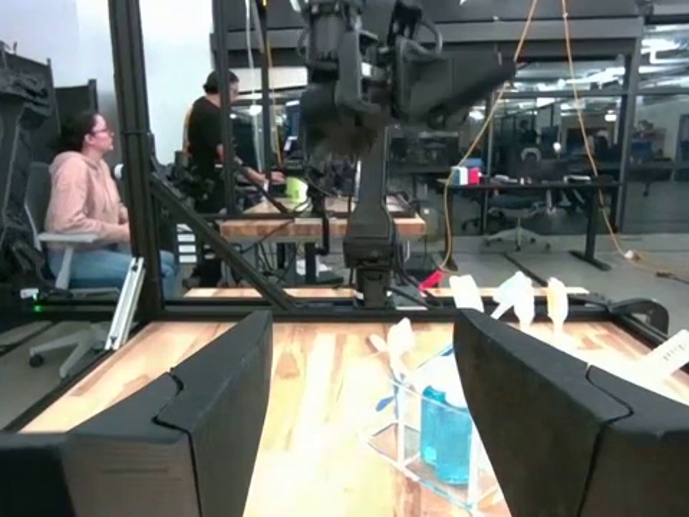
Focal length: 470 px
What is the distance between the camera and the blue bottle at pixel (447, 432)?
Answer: About 37.9 centimeters.
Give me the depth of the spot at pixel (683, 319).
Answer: Around 281.4 centimeters.
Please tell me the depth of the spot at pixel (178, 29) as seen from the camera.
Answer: I'd estimate 333.7 centimeters.
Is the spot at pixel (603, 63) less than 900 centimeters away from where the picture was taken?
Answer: yes
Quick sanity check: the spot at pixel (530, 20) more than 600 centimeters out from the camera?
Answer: no
